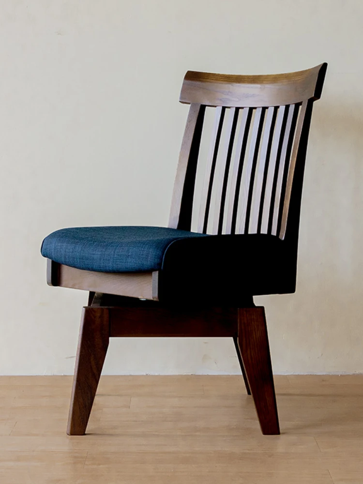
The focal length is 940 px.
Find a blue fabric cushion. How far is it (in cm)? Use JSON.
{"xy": [112, 248], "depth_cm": 189.8}
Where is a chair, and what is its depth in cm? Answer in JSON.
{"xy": [218, 240], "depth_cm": 191.3}
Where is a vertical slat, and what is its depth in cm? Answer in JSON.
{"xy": [292, 169], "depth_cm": 204.6}
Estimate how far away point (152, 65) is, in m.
2.505
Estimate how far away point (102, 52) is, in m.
2.499
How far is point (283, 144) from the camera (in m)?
2.126
